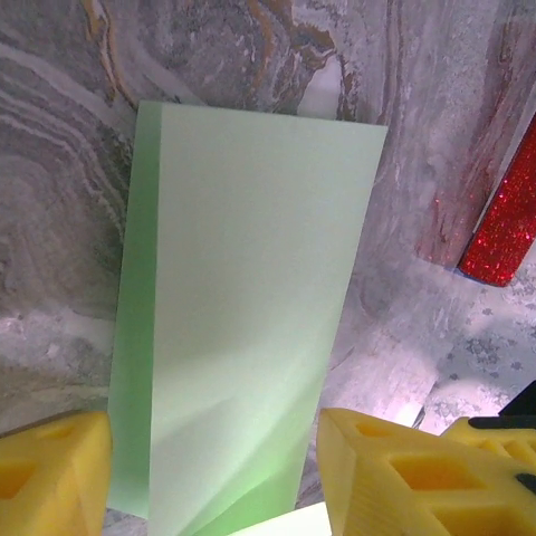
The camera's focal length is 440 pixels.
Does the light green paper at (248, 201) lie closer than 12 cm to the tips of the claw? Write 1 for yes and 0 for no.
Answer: 1
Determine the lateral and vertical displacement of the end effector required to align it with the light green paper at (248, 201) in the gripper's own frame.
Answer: 0.8 cm right; 4.4 cm up
